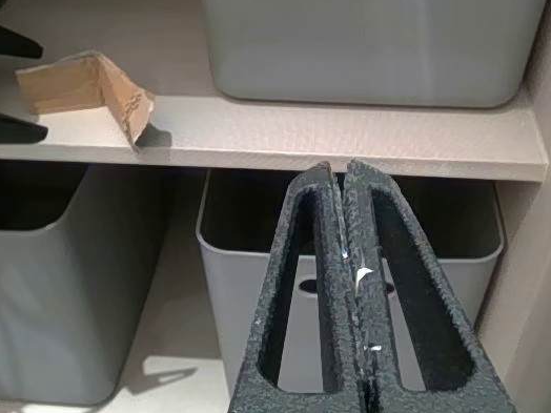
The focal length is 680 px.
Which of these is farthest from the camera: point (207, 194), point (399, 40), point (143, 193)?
point (143, 193)

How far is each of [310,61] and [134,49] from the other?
0.583ft

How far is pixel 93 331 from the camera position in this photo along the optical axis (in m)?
0.70

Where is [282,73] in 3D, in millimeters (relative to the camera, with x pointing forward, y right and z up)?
(496, 5, 97)

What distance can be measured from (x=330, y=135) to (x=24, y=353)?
420mm

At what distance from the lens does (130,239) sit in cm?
78.1

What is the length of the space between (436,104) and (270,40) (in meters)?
0.13

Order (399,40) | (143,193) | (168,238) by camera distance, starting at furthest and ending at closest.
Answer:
(168,238)
(143,193)
(399,40)

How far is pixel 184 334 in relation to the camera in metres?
0.85

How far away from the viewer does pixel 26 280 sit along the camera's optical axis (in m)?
0.62

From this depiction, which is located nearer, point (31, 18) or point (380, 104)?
point (380, 104)

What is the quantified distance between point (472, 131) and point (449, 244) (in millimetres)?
201

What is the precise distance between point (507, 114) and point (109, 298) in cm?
44.1

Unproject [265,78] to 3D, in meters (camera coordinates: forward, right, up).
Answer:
(0.500, -0.007, 0.094)

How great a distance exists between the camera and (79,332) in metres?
0.68

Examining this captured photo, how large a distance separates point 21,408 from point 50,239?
0.30m

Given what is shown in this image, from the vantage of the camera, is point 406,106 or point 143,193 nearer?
point 406,106

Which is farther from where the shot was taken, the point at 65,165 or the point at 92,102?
the point at 65,165

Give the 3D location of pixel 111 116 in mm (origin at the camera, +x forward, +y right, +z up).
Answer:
(518, -123, 68)

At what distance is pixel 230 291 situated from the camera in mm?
593

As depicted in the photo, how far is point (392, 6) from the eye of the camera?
45.2 centimetres

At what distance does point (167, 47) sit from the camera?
582 mm

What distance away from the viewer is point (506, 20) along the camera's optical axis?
0.45m
